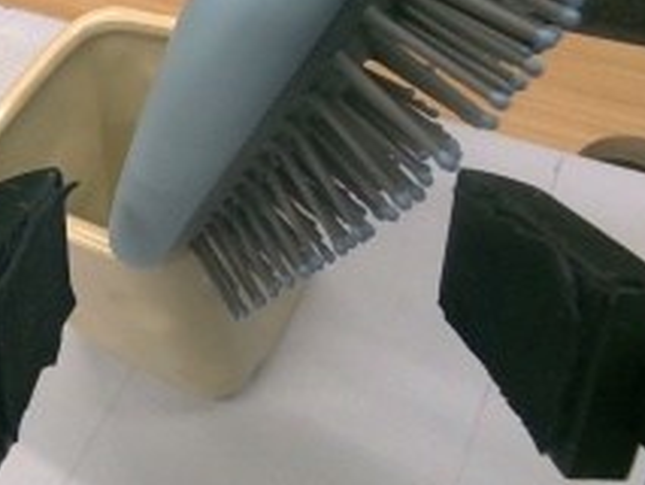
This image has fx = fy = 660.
The nearer to the camera, of the spot at pixel (434, 268) and the spot at pixel (622, 350), is the spot at pixel (622, 350).
The depth of the spot at pixel (546, 150) is 11.9 inches.
Seen from the camera, the spot at pixel (286, 110) lies at a depth of 3.2 inches.
The depth of the spot at pixel (304, 74) is 3.0 inches.
Measured from the camera, the spot at pixel (386, 31) is 3.0 inches away.
A straight line from the spot at pixel (286, 110) to the spot at pixel (622, 350) would be 1.8 inches long.
